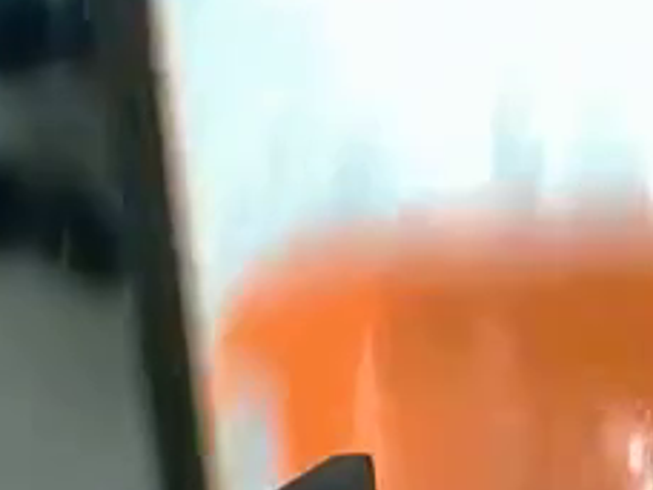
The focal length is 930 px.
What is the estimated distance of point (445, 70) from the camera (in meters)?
0.316

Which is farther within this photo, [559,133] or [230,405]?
[230,405]

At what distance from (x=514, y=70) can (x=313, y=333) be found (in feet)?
0.365

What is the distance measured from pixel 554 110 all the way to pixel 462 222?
48 mm

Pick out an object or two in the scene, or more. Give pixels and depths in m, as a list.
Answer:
- orange bin [537,419]: 0.298 m

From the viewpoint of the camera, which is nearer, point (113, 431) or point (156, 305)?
point (156, 305)

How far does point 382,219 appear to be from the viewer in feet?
1.058

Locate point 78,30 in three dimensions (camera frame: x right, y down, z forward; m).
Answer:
(-0.080, -0.072, 0.353)

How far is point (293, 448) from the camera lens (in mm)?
328

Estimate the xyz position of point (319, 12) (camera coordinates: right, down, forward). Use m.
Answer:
(0.000, -0.078, 0.332)

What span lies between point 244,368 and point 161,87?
10.2cm

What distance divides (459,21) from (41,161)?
0.161 meters

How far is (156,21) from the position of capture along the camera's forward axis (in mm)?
352

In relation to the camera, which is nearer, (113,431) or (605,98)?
(605,98)

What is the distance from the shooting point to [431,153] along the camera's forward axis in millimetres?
317

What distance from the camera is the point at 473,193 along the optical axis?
31.2 centimetres

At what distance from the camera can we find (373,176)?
32.4cm

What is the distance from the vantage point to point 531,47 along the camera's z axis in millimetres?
307
